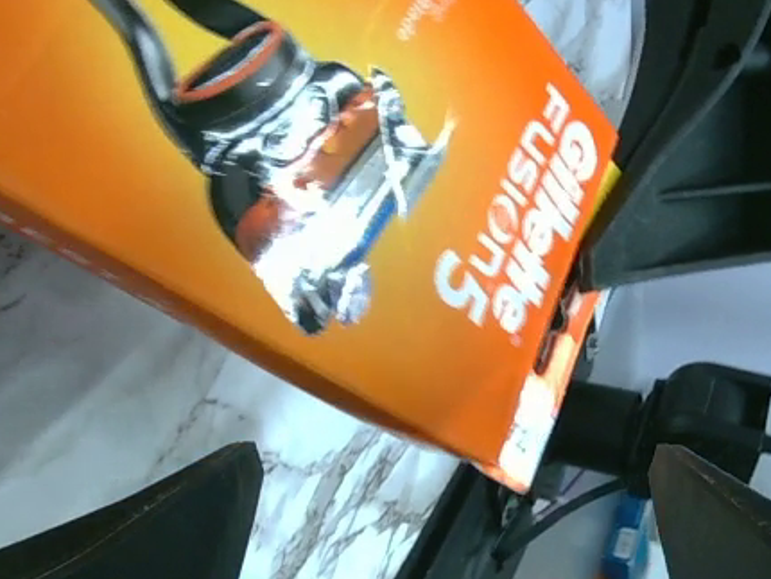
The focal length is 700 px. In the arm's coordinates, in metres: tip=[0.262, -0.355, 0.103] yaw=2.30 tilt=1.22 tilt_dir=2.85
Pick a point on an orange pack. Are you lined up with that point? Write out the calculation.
Orange pack: at (318, 142)
Spot straight below the gripper: (383, 445)
Offset right in the picture ≈ -0.009 m
Offset up in the picture ≈ 0.064 m
Picture right, in the arm's axes = (cos(yaw), sin(yaw)) = (cos(2.30), sin(2.30)) = (-0.666, 0.746)
Picture up, in the arm's axes = (-sin(yaw), cos(yaw)) = (-0.746, -0.666)
Move = offset right · picture right + offset up · picture up = -0.009 · (-0.666, 0.746) + 0.064 · (-0.746, -0.666) = (-0.042, -0.049) m
Goal = tip + move = (0.262, -0.355) + (-0.042, -0.049) = (0.220, -0.404) m
Length of the move = √((-0.042)² + (-0.049)²) = 0.065 m
Lined up (within 0.02 m)? 0.065 ≥ 0.02, so no
